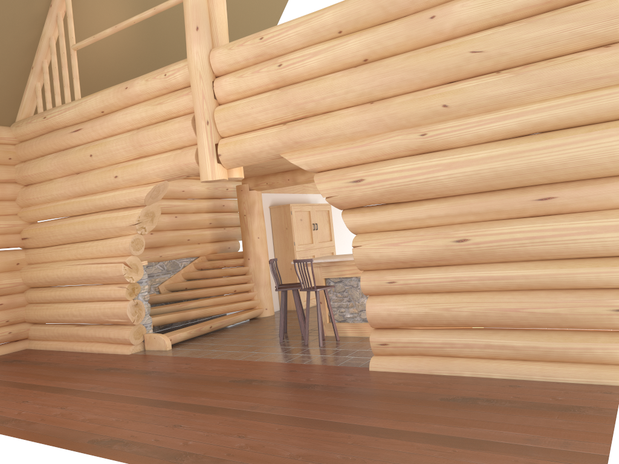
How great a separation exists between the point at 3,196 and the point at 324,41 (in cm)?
724

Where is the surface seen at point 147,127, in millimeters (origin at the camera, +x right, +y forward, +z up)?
(-2569, 8483, 1650)

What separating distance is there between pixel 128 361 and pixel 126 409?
8.72ft

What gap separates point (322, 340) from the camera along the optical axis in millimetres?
8436

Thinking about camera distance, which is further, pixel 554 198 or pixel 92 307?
pixel 92 307

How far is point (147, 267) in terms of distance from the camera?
35.8 feet

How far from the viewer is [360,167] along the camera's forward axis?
6.48 meters

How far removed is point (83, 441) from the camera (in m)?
4.91

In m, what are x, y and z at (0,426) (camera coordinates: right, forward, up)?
(-3.25, 5.65, -2.05)

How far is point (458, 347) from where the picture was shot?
586 cm

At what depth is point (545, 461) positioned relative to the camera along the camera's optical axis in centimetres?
361

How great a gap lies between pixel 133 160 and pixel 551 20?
6392 mm

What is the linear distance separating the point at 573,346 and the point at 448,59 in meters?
3.21

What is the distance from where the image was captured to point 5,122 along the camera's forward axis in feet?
34.5

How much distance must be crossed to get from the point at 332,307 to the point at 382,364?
2491 millimetres

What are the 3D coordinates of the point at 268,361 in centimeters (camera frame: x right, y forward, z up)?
(-57, 737, -178)

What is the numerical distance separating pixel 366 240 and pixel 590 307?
2.46 meters

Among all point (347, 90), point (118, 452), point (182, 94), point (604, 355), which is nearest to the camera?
point (118, 452)

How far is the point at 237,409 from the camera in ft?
17.8

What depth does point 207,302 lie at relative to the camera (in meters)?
10.9

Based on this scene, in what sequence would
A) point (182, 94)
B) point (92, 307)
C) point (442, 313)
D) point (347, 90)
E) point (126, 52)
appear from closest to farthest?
point (442, 313)
point (347, 90)
point (182, 94)
point (92, 307)
point (126, 52)

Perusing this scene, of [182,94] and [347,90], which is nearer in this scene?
[347,90]

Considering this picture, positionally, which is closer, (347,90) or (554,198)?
(554,198)
